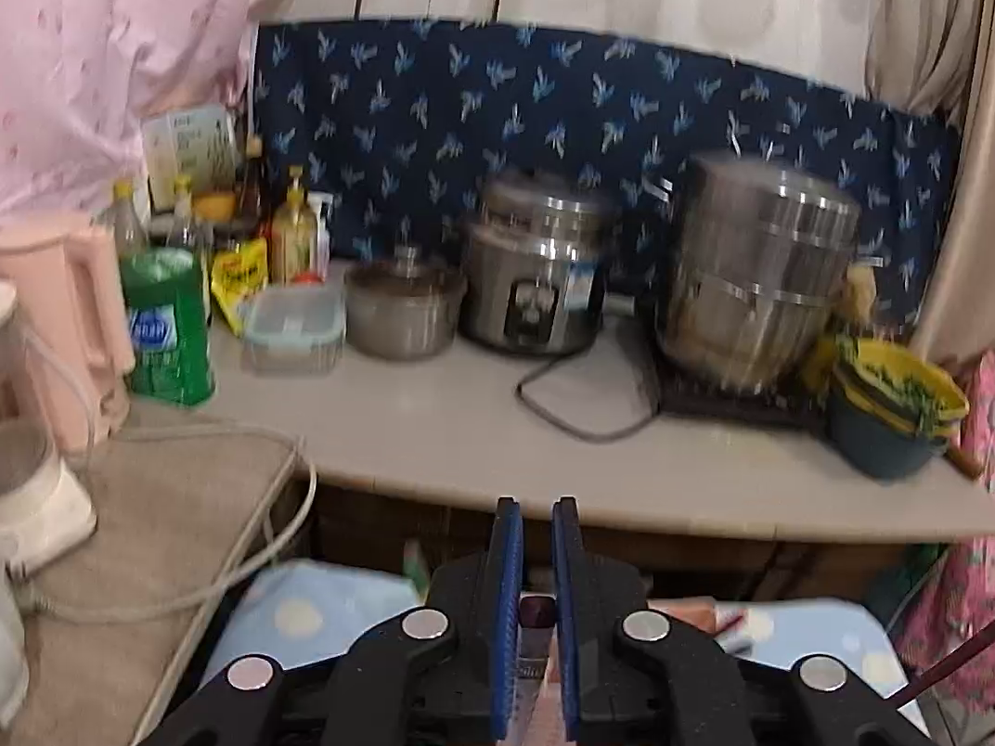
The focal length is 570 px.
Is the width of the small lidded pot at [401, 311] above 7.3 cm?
yes
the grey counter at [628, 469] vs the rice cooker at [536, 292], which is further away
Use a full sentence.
Of the grey counter at [628, 469] and the rice cooker at [536, 292], the more distant from the viewpoint is the rice cooker.
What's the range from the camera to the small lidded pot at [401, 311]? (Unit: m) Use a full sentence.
The camera sees the small lidded pot at [401, 311] at a depth of 0.799 m.
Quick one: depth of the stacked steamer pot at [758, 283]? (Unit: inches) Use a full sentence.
Looking through the camera, the stacked steamer pot at [758, 283] is about 28.4 in away.
